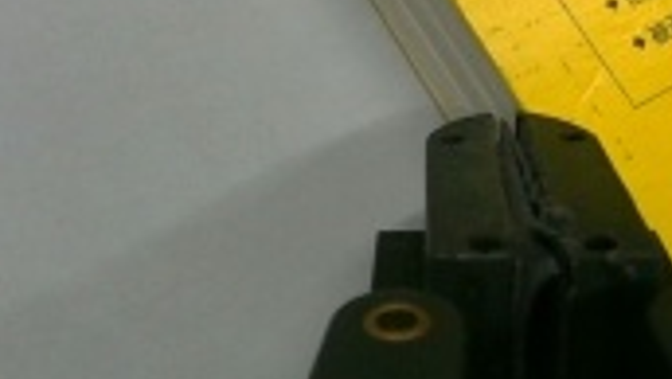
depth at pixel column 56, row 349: 0.099 m
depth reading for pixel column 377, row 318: 0.070 m
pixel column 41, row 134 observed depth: 0.107 m
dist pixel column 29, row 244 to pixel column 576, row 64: 0.069 m
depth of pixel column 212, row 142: 0.111 m
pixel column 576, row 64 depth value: 0.103 m
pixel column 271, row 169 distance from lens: 0.111 m
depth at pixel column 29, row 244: 0.102 m
